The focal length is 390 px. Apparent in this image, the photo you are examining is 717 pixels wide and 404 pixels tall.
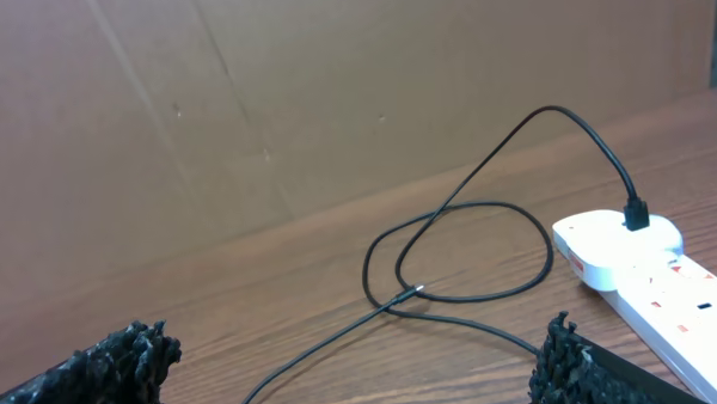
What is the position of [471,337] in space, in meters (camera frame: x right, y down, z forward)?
(0.092, 0.110, 0.314)

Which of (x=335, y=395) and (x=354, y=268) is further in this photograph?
(x=354, y=268)

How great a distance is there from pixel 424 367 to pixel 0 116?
0.723 m

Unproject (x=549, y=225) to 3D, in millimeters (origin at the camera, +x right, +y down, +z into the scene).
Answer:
(201, 25, 409)

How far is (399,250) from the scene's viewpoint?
18.20 inches

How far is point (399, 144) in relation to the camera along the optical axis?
0.607m

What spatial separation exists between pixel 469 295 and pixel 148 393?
1.022 ft

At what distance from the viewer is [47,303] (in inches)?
27.48

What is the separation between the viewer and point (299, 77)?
567 mm

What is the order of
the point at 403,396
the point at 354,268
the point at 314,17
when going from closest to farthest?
the point at 403,396, the point at 354,268, the point at 314,17

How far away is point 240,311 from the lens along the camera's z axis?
1.520ft

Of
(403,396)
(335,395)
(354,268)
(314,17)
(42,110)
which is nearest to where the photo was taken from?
(403,396)

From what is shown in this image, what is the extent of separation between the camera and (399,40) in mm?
544

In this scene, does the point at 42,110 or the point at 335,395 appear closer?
the point at 335,395

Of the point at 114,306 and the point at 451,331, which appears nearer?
the point at 451,331

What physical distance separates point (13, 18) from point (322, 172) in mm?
483

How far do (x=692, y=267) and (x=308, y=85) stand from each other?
482mm

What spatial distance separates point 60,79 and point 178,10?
217mm

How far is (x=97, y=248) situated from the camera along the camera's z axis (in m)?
0.690

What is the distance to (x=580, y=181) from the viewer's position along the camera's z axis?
0.463 metres

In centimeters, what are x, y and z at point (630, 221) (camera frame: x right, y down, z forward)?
(19.5, 1.4, 27.8)

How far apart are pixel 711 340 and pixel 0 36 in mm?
846

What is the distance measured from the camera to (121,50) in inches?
21.82
